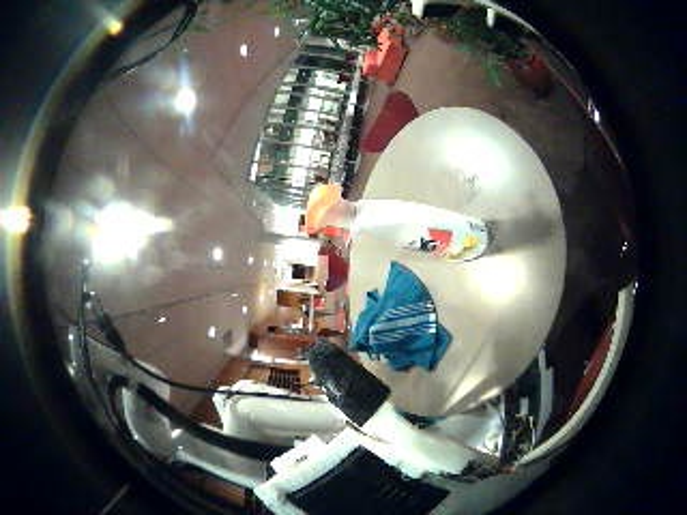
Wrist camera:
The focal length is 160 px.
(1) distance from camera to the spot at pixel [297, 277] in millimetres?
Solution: 6135 mm
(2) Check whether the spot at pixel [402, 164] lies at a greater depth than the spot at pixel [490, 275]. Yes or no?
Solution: Yes
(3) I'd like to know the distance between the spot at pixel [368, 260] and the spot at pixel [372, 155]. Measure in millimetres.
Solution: 3100 mm
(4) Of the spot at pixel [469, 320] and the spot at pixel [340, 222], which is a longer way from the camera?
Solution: The spot at pixel [469, 320]
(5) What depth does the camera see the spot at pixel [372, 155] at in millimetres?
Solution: 3002 mm
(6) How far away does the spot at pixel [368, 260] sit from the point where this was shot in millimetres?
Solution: 725 mm
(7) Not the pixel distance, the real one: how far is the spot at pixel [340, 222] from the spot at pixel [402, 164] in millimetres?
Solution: 453 mm
